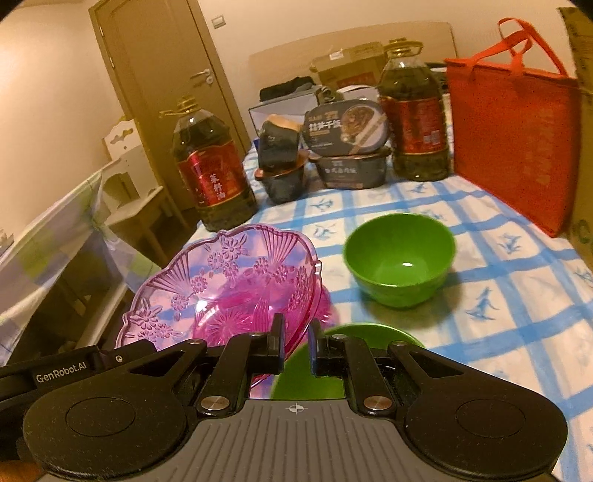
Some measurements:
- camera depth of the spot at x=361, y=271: 374 mm
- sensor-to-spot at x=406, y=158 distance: 594 mm
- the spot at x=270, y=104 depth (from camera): 951 mm
